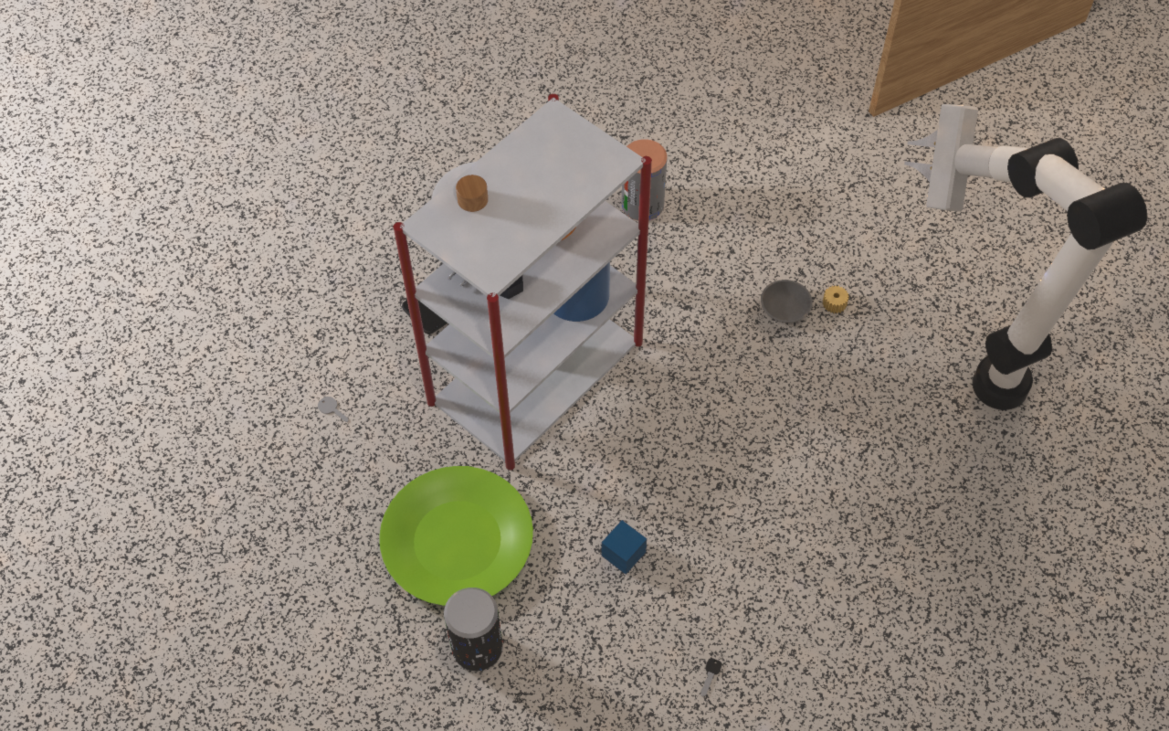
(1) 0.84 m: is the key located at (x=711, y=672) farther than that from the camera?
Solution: Yes
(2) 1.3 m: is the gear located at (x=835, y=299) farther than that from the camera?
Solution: Yes
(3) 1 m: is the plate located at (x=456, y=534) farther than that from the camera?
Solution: Yes
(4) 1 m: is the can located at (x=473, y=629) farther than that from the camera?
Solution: Yes
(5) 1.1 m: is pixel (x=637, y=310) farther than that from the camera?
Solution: Yes
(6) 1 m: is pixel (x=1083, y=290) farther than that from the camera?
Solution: Yes
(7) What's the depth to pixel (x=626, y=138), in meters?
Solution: Around 2.33 m.
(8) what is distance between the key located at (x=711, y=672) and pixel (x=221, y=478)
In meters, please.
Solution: ~0.72 m
